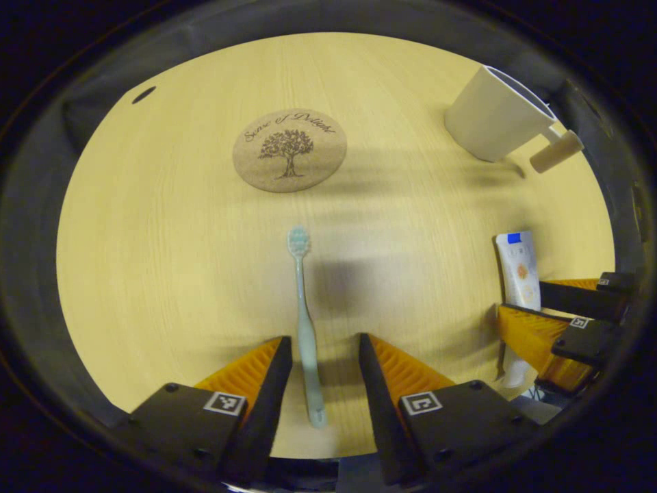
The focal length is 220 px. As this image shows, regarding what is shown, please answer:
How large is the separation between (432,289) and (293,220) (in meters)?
0.12

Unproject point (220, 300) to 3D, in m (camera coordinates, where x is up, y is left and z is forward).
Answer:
(-0.045, 0.079, 0.141)

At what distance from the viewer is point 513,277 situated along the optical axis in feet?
0.46

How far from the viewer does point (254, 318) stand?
0.461 ft

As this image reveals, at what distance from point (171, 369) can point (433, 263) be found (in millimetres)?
245

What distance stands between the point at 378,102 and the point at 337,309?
229mm

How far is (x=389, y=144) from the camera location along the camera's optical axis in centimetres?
16.9

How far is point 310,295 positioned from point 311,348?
41mm

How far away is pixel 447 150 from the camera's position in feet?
0.57

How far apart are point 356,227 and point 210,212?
113 mm

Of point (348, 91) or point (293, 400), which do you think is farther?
point (348, 91)

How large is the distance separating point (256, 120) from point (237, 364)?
21.6 centimetres

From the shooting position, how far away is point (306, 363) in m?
0.13

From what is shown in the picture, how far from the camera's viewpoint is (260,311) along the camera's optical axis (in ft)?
0.47

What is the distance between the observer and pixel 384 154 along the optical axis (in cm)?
16.6

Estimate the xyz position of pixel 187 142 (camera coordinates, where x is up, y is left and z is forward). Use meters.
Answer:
(0.120, 0.141, 0.162)

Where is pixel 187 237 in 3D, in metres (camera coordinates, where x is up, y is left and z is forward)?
(0.009, 0.111, 0.147)

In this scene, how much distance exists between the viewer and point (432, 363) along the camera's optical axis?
0.14 meters

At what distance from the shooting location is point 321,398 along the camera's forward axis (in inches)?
4.85
